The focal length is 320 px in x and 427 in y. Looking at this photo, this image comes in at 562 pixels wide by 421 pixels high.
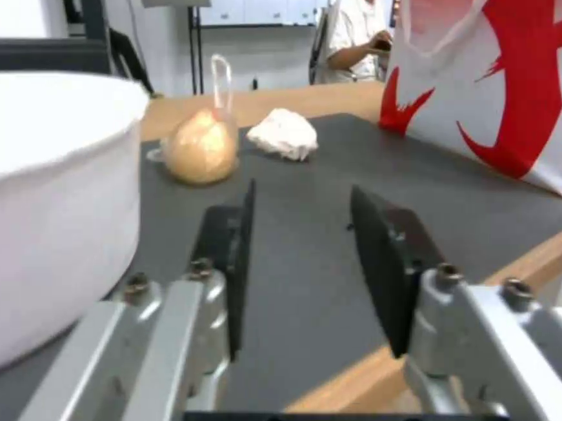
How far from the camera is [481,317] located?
0.064 meters

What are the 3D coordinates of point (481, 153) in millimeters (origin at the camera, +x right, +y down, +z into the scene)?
(274, -59, 429)

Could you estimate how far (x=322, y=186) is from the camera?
0.379 meters

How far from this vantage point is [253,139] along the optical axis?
0.438 metres

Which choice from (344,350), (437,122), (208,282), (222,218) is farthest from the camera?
(437,122)

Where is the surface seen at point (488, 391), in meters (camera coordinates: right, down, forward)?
(0.042, 0.027, 0.063)

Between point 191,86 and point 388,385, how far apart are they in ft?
8.913

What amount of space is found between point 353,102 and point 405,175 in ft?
1.195

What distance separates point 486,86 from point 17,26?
2.546 feet

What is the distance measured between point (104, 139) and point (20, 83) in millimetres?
200

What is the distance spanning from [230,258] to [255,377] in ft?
0.389

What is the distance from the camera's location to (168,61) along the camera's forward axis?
2692mm

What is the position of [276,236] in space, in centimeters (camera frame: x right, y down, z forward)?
(-0.4, 1.8, 29.6)

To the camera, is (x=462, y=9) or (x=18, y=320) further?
(x=462, y=9)

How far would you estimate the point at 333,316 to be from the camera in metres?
0.225

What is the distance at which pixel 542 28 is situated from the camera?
13.40 inches

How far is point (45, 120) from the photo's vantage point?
30.3cm

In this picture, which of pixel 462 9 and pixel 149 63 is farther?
pixel 149 63

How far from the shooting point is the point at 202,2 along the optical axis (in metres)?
1.635

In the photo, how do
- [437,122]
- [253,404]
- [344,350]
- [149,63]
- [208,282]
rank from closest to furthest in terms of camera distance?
[208,282]
[253,404]
[344,350]
[437,122]
[149,63]

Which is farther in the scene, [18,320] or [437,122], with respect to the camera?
[437,122]

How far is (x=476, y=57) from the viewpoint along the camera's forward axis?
1.275 feet

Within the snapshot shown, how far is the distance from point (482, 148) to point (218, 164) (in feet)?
1.151
